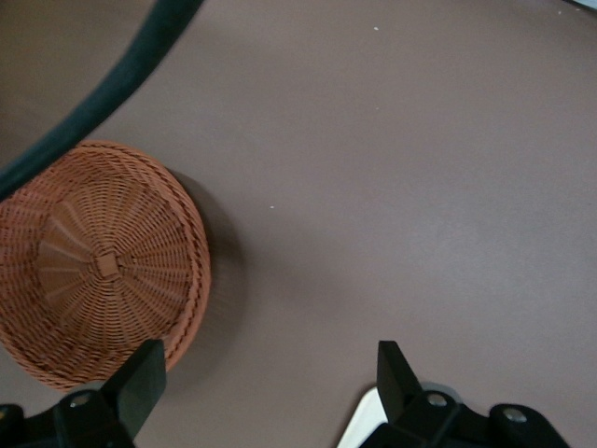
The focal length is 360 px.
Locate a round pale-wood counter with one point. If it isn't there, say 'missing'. missing
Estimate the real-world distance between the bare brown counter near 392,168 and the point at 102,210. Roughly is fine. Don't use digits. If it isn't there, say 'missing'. Thirty-six centimetres.
